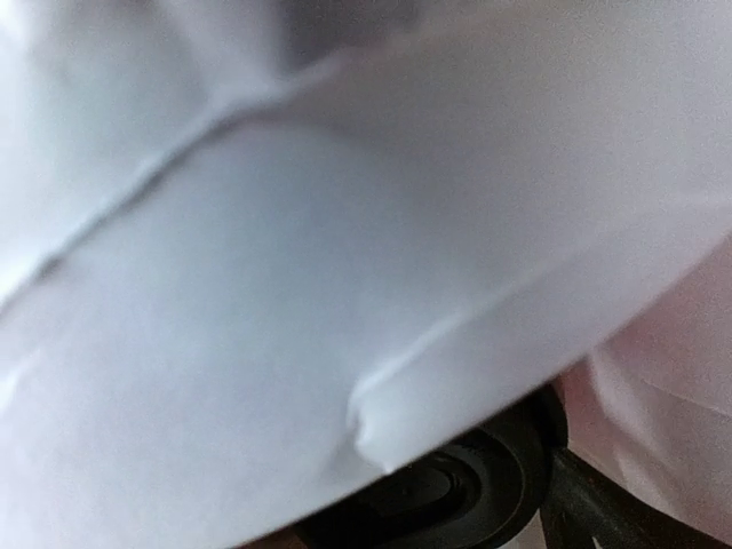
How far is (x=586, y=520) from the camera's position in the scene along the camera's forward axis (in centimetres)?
6.7

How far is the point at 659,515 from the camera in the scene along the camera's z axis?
0.051 m

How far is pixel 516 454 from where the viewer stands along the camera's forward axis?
8.7cm

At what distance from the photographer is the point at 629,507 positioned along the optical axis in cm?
5.5
